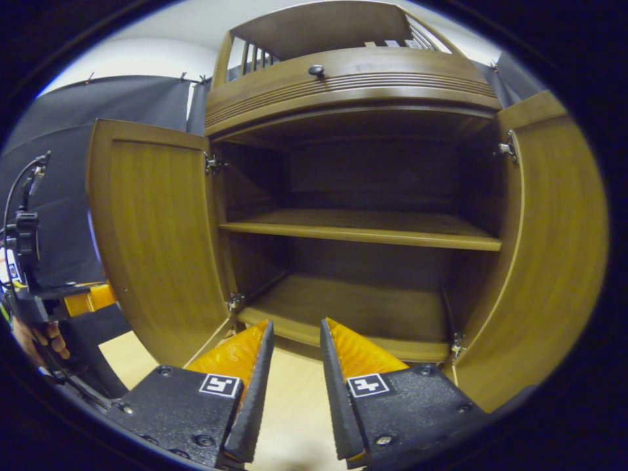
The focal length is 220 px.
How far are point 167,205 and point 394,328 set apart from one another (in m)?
0.600

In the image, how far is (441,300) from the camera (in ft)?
1.846

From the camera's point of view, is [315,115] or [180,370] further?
[315,115]

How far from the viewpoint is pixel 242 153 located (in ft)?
1.582

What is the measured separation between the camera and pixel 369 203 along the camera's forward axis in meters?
0.621

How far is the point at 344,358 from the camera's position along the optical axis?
0.298ft

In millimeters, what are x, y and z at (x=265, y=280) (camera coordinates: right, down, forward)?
(-157, 166, 654)

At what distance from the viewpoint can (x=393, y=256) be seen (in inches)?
26.26

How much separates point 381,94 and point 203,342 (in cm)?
65.6

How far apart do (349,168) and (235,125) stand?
0.374 meters

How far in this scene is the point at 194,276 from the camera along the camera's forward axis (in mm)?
386

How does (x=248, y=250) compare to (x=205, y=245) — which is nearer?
(x=205, y=245)

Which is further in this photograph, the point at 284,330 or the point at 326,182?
the point at 326,182

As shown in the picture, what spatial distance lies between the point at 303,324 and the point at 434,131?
2.044 feet

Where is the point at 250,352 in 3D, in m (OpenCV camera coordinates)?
(-0.034, 0.073, 0.095)

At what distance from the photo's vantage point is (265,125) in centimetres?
33.8

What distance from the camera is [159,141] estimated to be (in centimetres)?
26.1
